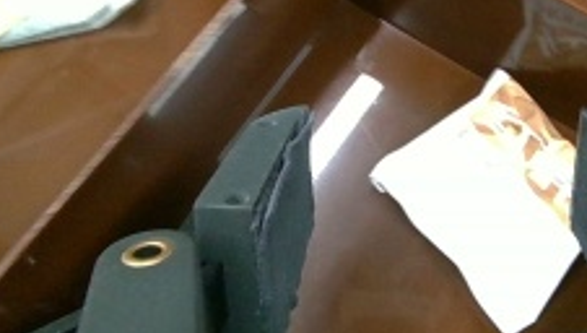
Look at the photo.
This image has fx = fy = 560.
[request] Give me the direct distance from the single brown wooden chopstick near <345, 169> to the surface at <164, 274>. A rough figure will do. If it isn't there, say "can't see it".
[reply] can't see it
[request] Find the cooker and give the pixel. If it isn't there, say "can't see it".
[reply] can't see it
[request] What's the depth to the surface at <474, 162>? A rough figure will do.
[reply] 0.14 metres.
[request] At which pixel can you see a white sachet, and how far away, in metres? If it isn't there, say "can't see it".
[reply] <489, 212>, 0.14 metres
[request] How far is the surface at <577, 284> from the brown tray near <50, 159>? A rough figure will do. If it isn't there, say "can't see it".
[reply] 0.14 metres.
